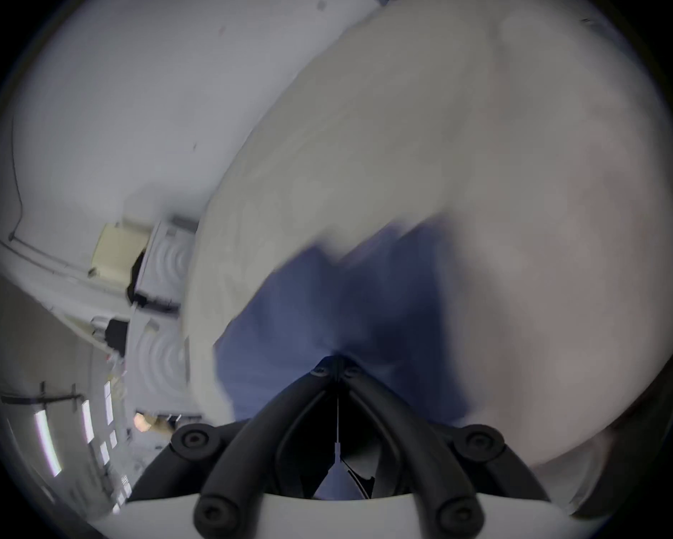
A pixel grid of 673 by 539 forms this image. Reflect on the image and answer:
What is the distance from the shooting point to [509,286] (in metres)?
0.083

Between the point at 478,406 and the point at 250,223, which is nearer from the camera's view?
the point at 478,406

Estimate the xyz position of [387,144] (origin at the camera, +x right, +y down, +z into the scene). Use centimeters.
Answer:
(4.9, -12.1, 17.0)

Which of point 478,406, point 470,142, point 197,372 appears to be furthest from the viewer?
point 197,372

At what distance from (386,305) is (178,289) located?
1510 millimetres

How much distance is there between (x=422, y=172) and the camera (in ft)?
0.449

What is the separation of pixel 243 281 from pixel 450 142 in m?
0.331

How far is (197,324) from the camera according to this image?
1.718ft

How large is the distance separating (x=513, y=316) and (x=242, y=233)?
433 mm

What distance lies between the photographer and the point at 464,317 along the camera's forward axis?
0.321 ft

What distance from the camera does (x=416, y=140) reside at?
0.478 ft

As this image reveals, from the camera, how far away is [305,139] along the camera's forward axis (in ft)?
1.018

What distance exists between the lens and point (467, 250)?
105mm

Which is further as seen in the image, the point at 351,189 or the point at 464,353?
the point at 351,189

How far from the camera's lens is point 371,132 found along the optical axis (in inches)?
7.51

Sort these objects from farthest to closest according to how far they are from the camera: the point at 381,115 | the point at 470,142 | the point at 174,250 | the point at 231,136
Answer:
the point at 174,250 > the point at 231,136 > the point at 381,115 > the point at 470,142

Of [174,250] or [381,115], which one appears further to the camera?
[174,250]

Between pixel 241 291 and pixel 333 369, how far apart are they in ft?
0.873

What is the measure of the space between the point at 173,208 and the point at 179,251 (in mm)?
332

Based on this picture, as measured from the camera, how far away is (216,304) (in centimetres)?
40.7

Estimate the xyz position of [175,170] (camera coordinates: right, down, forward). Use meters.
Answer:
(-0.973, -0.597, 0.876)

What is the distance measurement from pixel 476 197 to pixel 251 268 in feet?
0.993

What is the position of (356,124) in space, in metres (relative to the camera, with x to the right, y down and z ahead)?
(0.025, -0.183, 0.213)
